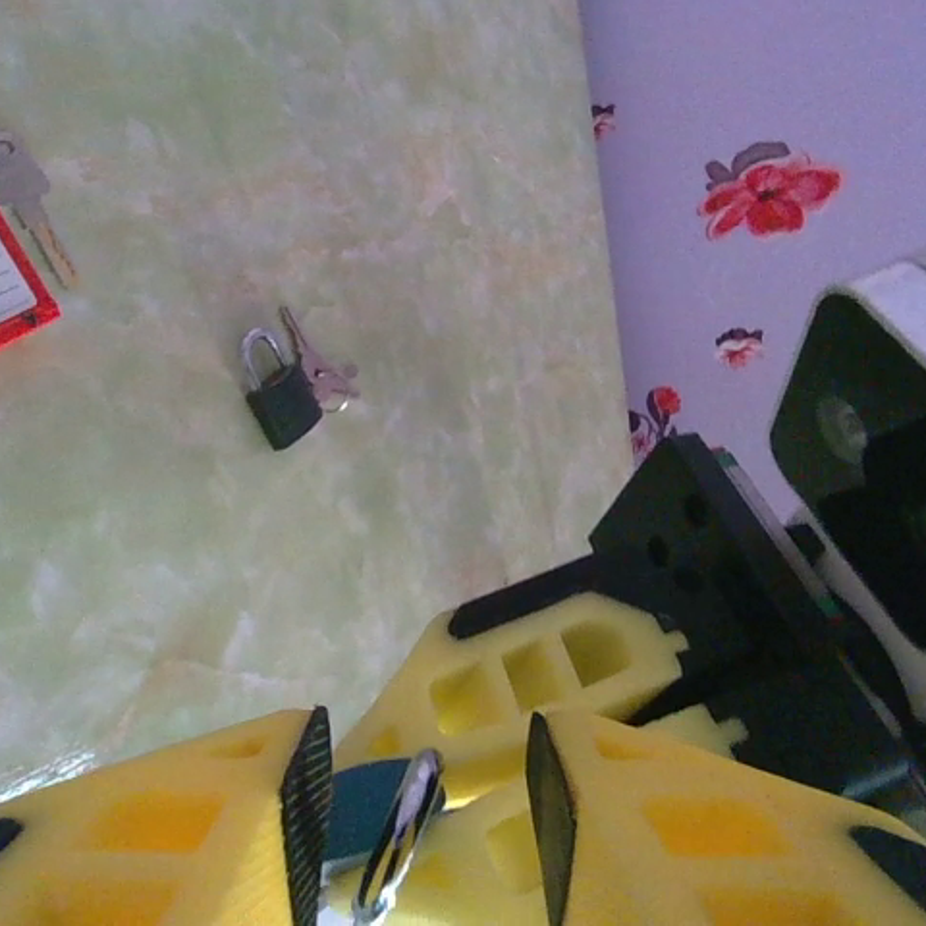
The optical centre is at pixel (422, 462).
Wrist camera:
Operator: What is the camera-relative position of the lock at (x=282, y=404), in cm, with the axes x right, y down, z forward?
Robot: -6.1, -2.6, 33.3
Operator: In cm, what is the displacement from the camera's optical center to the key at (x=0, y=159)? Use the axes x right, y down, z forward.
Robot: -14.0, -10.1, 24.9
